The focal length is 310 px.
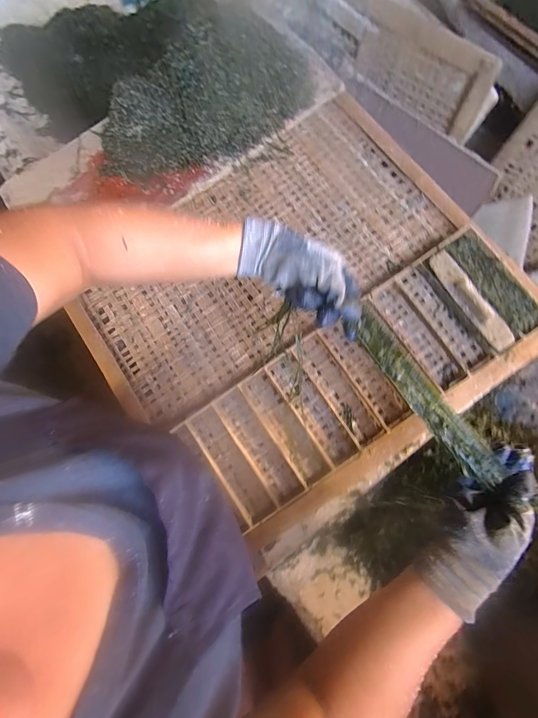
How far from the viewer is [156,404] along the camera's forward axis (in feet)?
2.11

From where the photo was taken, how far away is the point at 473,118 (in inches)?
28.71

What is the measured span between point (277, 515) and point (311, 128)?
0.84 metres

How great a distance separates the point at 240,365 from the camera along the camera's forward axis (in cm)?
62.1

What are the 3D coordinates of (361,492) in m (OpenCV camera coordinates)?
(0.174, 0.249, 0.569)

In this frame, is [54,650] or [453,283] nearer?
[54,650]

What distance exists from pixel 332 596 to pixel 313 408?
0.37 m

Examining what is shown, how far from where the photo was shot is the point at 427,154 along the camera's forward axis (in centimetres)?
82.4

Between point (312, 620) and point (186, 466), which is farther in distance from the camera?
point (312, 620)

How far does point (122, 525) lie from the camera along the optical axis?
0.23 m

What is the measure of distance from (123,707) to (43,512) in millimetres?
117

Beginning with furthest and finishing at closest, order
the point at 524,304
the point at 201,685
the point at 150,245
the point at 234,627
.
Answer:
the point at 524,304
the point at 150,245
the point at 234,627
the point at 201,685

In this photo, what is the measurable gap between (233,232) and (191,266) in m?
0.06

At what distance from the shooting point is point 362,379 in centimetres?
58.3

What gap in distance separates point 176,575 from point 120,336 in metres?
0.55

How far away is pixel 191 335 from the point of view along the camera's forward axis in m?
0.65

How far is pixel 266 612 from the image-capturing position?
107.2cm

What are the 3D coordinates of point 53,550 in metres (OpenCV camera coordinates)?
(-0.132, 0.118, 0.198)

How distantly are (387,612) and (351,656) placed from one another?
0.06m

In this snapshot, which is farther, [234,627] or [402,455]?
[402,455]

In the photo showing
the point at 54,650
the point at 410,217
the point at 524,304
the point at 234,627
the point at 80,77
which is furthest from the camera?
the point at 80,77

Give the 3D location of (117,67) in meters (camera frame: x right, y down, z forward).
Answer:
(-0.479, -0.931, 1.015)

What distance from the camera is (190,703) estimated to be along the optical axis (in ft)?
0.66
